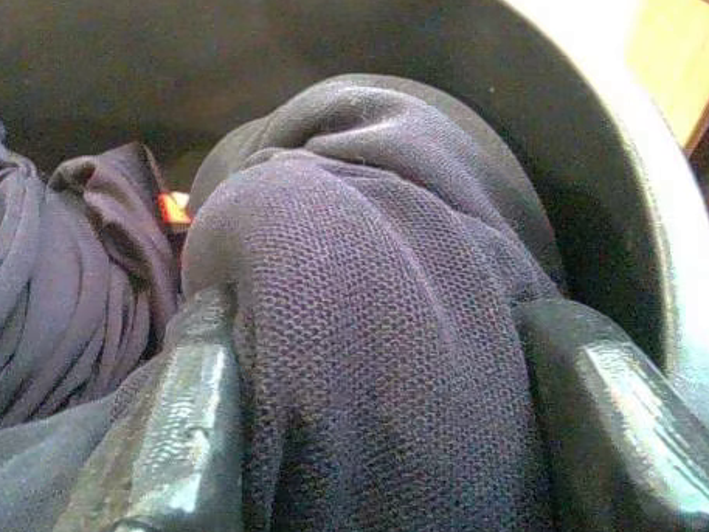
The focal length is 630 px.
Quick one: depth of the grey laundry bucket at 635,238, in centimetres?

~12.7 centimetres

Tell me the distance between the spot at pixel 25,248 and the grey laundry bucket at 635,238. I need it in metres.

~0.167 metres

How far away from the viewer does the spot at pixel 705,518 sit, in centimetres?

~5.6 centimetres

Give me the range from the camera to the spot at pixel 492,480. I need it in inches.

~2.9 inches

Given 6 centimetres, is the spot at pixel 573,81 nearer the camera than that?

No

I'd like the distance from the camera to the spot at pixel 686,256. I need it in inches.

~4.5 inches

